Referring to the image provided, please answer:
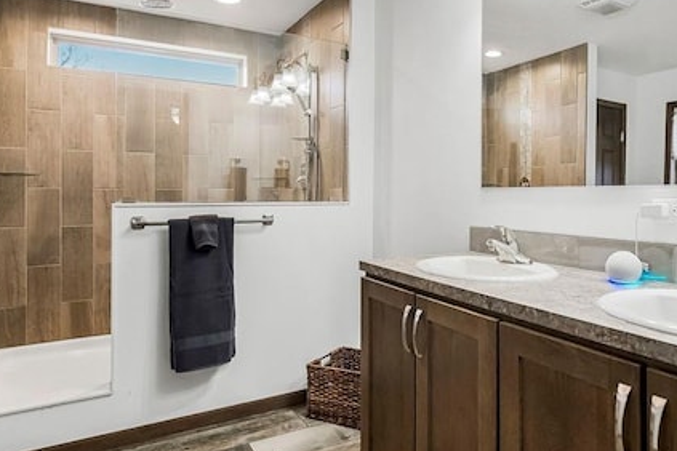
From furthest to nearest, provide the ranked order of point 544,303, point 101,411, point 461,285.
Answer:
1. point 101,411
2. point 461,285
3. point 544,303

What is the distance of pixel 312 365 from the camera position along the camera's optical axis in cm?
256

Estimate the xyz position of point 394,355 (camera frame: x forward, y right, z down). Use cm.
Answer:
(163, 19, 42)

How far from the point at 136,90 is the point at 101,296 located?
5.04 feet

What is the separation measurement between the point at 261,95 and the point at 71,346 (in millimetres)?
2007

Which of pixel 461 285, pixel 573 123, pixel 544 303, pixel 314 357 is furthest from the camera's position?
pixel 314 357

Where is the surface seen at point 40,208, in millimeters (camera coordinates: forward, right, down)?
(3270, -1785, -119)

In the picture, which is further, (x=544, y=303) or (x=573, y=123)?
(x=573, y=123)

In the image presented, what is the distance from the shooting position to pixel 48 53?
3.20m

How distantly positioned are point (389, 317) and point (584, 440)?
762 millimetres

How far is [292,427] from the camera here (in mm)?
2483

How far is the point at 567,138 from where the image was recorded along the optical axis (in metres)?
1.67

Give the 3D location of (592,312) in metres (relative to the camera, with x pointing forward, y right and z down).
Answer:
(1.01, 0.54, 0.18)

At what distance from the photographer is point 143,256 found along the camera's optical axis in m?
2.39

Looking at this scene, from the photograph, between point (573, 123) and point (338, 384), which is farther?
point (338, 384)

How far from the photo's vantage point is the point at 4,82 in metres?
3.13

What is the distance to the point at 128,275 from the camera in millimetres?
2372

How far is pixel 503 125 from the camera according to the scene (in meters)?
1.94

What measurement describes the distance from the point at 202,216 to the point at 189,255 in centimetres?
18

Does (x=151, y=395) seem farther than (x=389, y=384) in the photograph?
Yes

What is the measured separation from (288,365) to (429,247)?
988 mm

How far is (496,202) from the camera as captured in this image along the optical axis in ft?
6.56

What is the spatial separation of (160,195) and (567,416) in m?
2.04
